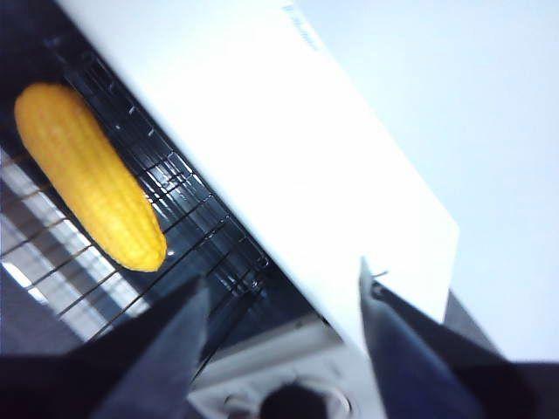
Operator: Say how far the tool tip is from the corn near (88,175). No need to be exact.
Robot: about 161 mm
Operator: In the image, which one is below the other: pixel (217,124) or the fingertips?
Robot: the fingertips
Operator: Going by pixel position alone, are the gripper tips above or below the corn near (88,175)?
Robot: below
